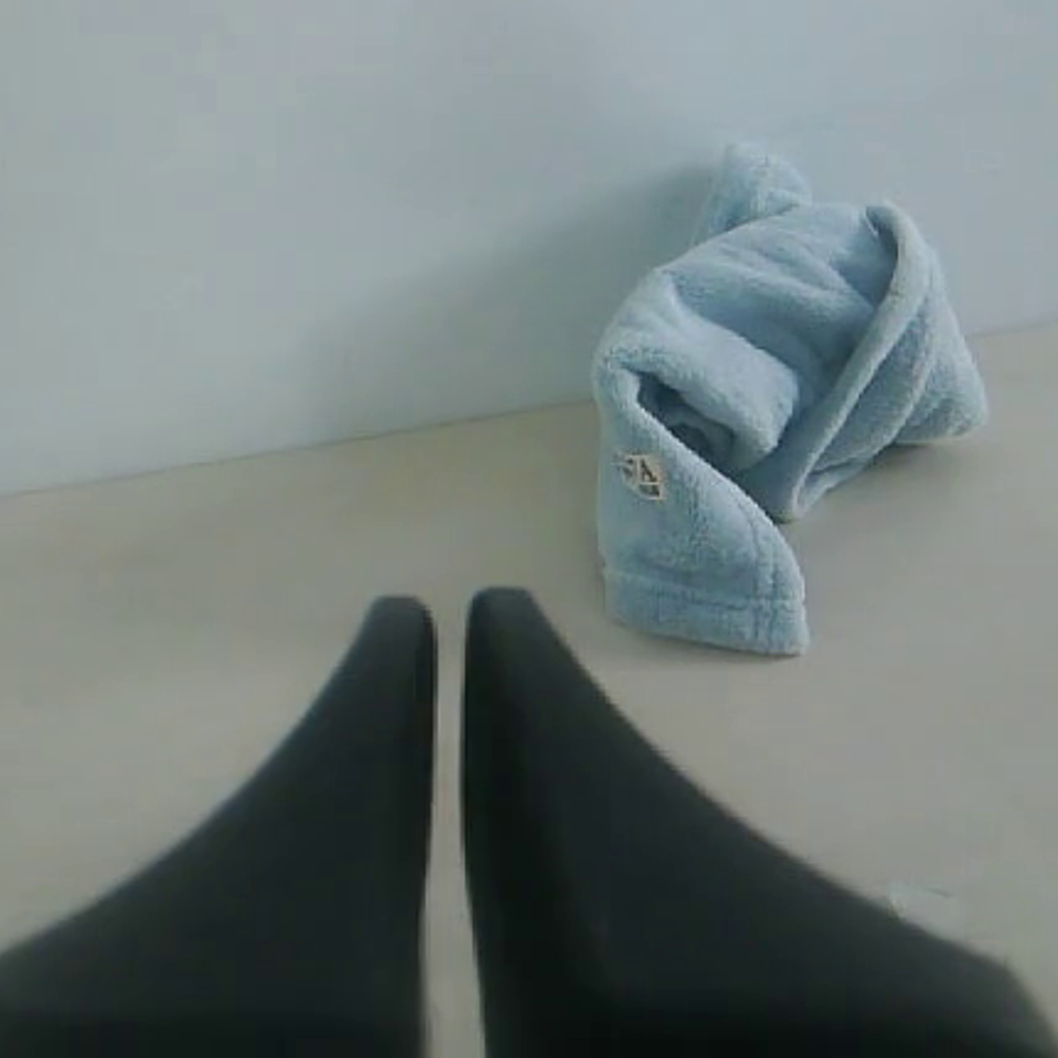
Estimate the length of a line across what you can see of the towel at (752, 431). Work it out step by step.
Physical size ≈ 22.3 cm
Edges: (620, 621), (905, 214)
Size in the image = √((905 − 620)² + (621 − 214)²) = 497 px
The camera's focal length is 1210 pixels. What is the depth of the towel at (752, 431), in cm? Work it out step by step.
Distance = focal length × physical size / size in the image = 1210 × 22.3 / 497 = 54.3 cm
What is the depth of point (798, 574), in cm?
48.7
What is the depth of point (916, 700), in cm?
45.0
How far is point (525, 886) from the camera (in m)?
0.071
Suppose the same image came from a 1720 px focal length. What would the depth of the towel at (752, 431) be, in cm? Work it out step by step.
Distance = focal length × physical size / size in the image = 1720 × 22.3 / 497 = 77.2 cm
